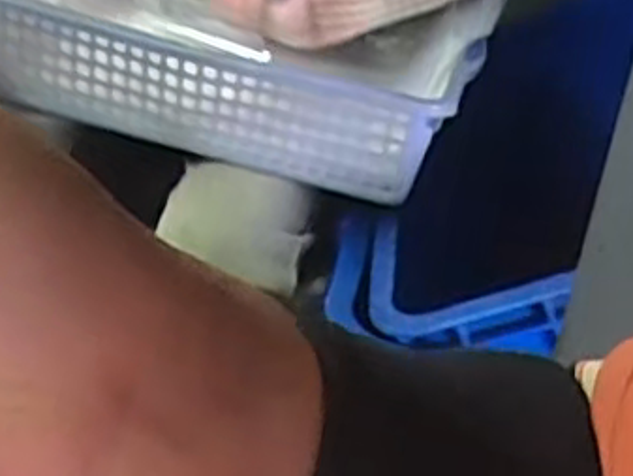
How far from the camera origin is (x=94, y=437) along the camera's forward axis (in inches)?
6.80

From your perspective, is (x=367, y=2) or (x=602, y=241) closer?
(x=602, y=241)

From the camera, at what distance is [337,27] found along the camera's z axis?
2.725 feet

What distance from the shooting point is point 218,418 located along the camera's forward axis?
0.191 m

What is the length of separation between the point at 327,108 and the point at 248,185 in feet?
0.265

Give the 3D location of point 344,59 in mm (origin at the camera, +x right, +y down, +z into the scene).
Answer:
(22, -140, 873)

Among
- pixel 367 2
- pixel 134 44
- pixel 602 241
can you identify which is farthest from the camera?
pixel 367 2

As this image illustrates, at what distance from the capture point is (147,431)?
18.2 centimetres

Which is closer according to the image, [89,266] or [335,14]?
[89,266]

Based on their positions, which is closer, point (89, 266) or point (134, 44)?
point (89, 266)

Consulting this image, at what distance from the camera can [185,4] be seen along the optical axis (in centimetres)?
88.7

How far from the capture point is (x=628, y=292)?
460 mm

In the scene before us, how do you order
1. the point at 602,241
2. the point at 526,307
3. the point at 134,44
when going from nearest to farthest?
the point at 602,241, the point at 526,307, the point at 134,44

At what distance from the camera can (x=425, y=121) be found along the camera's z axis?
2.398 ft

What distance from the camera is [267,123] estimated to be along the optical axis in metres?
0.762

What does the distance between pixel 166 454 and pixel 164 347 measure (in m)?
0.020

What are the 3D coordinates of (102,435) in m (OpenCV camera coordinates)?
(-0.034, 0.031, 0.174)

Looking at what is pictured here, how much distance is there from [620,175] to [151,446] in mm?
295

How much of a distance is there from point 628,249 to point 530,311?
21.9 centimetres

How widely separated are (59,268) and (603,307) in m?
0.344

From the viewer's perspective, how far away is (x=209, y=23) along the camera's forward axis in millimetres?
865

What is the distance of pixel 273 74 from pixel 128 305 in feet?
1.865

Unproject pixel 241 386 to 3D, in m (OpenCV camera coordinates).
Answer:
(-0.013, 0.026, 0.194)
